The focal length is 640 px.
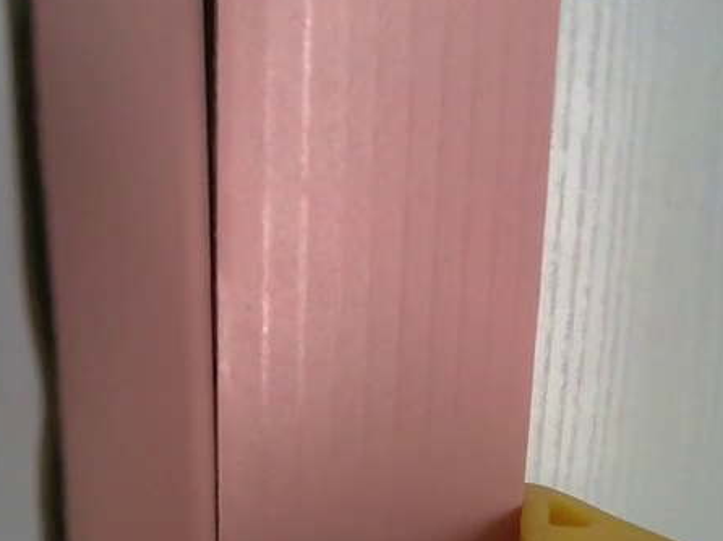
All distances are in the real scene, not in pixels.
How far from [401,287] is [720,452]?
166 mm

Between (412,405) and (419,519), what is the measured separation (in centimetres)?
1.3

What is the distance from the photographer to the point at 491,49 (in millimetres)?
67

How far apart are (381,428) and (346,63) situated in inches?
1.48

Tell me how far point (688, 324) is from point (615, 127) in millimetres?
60

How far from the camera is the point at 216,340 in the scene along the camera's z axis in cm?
6.2

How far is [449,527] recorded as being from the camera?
71 millimetres

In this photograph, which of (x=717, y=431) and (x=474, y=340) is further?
(x=717, y=431)

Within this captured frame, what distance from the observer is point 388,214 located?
65 mm

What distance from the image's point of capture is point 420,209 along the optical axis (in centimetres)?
6.6

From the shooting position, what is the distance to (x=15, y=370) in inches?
6.47

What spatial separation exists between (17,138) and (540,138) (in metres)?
0.14

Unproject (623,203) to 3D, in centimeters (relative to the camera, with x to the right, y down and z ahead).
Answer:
(7.2, -1.9, 17.6)

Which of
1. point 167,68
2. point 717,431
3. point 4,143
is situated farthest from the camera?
point 717,431

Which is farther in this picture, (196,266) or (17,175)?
(17,175)

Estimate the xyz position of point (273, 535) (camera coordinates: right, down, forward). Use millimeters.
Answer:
(-9, 28, 65)

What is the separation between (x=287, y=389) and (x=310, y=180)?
2.1 centimetres

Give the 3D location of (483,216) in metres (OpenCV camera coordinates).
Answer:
(0.013, -0.006, 0.069)

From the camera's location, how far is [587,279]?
0.577 feet

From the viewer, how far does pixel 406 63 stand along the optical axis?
0.211ft

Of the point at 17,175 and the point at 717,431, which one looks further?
the point at 717,431

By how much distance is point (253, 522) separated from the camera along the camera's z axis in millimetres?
64

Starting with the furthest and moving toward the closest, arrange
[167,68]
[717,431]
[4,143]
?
1. [717,431]
2. [4,143]
3. [167,68]
